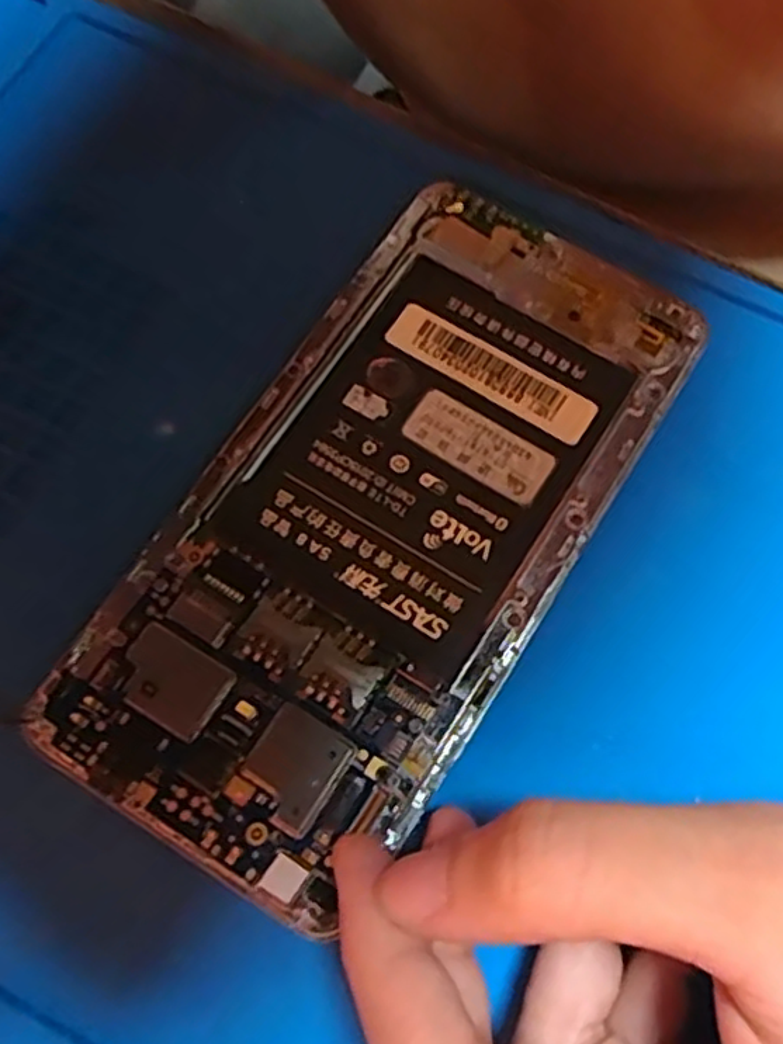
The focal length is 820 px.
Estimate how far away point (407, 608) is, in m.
0.16
